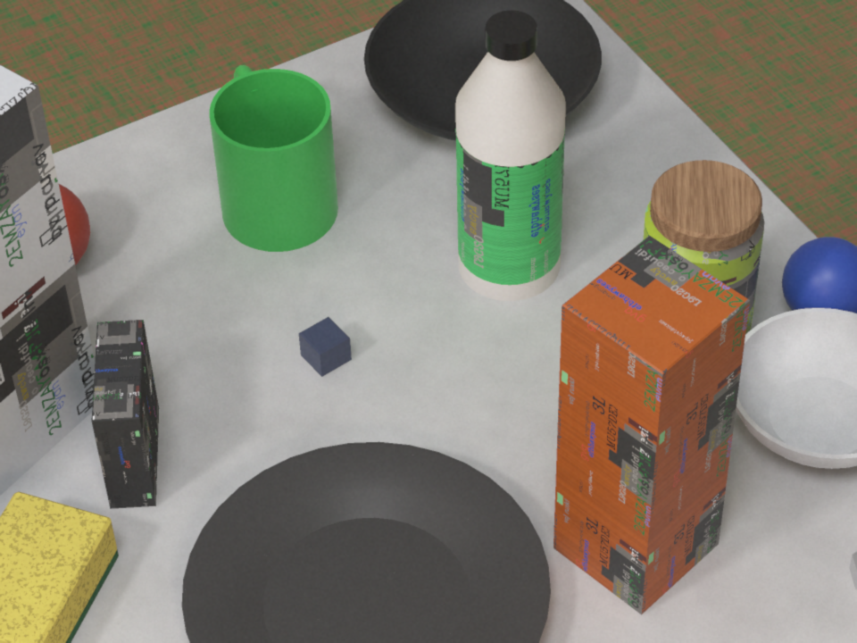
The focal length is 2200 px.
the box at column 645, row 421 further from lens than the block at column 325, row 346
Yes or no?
no
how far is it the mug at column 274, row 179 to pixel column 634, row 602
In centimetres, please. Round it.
~36cm
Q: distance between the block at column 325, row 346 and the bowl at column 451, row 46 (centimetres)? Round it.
~31cm
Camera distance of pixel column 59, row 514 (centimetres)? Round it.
~125cm
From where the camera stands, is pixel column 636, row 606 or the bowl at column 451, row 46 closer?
pixel column 636, row 606
